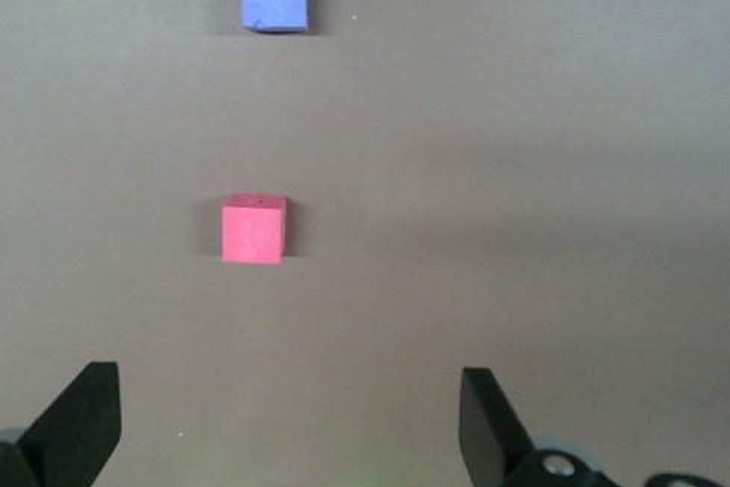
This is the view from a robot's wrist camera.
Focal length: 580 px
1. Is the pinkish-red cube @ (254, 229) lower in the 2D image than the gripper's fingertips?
No.
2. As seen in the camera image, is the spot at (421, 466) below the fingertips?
Yes.
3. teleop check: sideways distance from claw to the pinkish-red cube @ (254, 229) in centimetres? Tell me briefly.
Close to 6.5 centimetres left.
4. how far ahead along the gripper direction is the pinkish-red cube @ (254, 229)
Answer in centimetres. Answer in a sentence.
The pinkish-red cube @ (254, 229) is 43.0 centimetres ahead.
